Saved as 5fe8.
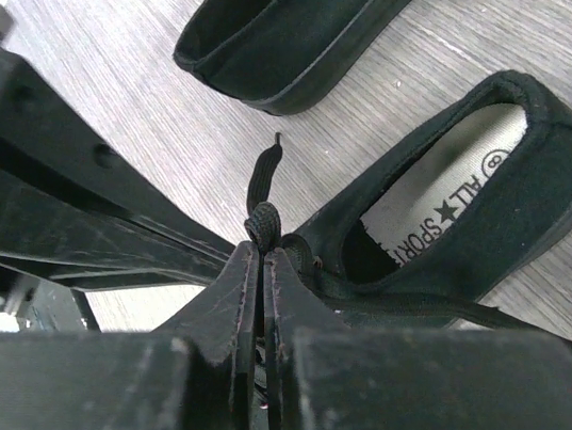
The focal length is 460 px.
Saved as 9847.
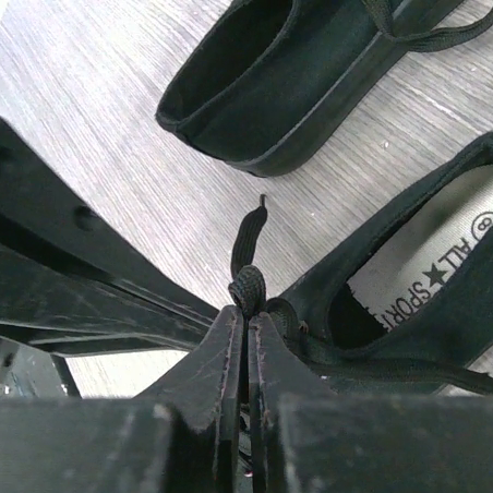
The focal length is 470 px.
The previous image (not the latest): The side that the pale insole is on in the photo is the right.
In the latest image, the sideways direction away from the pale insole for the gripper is left.
